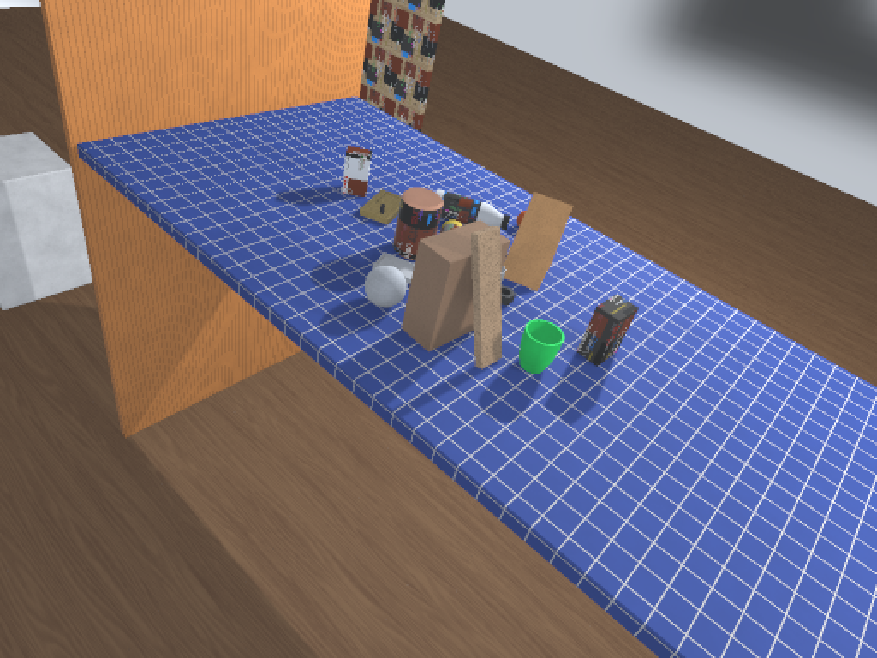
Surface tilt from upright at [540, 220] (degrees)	41
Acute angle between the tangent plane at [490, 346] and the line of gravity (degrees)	20
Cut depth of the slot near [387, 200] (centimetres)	0.4
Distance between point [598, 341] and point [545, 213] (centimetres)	28.8
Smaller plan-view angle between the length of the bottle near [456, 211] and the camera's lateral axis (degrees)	13
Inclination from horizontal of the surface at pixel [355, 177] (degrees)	90
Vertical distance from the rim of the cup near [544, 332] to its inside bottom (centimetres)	6.4
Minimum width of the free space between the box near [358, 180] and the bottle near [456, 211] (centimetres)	13.9
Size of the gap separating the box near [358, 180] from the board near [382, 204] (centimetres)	2.1
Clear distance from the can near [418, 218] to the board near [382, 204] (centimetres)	5.3
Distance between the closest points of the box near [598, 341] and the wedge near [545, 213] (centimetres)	14.2
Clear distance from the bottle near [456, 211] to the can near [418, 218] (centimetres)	9.3
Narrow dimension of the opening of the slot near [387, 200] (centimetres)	3.0
